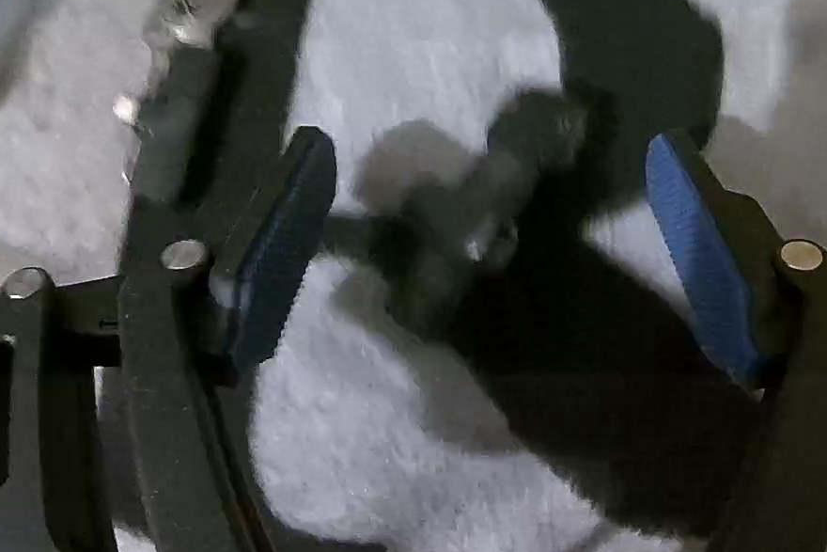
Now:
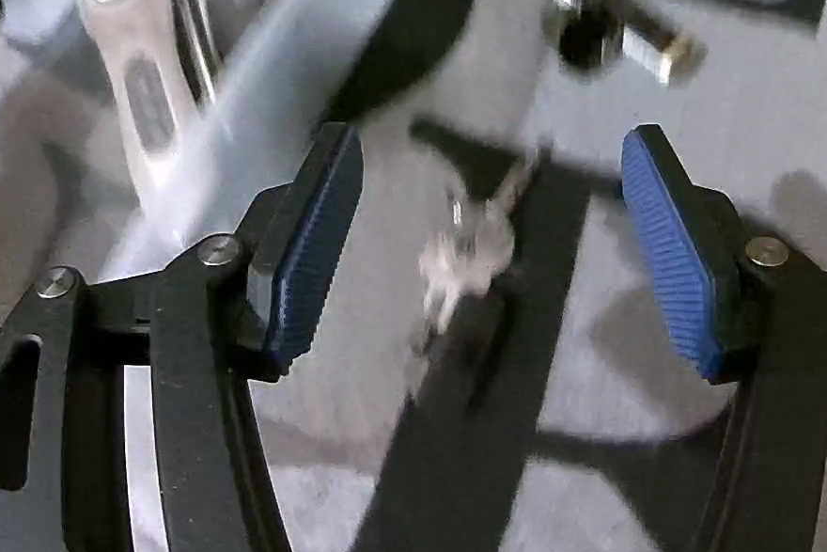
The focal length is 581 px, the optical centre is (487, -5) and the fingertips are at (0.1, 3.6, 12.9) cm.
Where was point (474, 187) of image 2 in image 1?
out of view
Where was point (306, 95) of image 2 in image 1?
out of view
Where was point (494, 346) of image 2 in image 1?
[215, 105]
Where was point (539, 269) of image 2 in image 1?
[268, 16]
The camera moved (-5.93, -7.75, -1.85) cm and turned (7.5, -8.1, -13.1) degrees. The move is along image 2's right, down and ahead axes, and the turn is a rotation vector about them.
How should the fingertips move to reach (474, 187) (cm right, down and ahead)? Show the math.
Same point in image 1: out of view, so can't triangulate
Depth ≈ 20.0 cm
Right of the camera ≈ -0.5 cm
Down from the camera ≈ 6.9 cm
From the fingertips = (right, down, depth) − fingertips = (-0.5, 6.9, 20.0) − (0.1, 3.6, 12.9) = (-0.6, 3.3, 7.1) cm
Between the fingers? no
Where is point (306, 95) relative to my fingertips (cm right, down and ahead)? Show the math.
Same point in image 1: out of view, so can't triangulate
Depth ≈ 19.2 cm
Right of the camera ≈ -6.2 cm
Down from the camera ≈ 3.4 cm
From the fingertips = (right, down, depth) − fingertips = (-6.2, 3.4, 19.2) − (0.1, 3.6, 12.9) = (-6.3, -0.2, 6.3) cm
Between the fingers? no
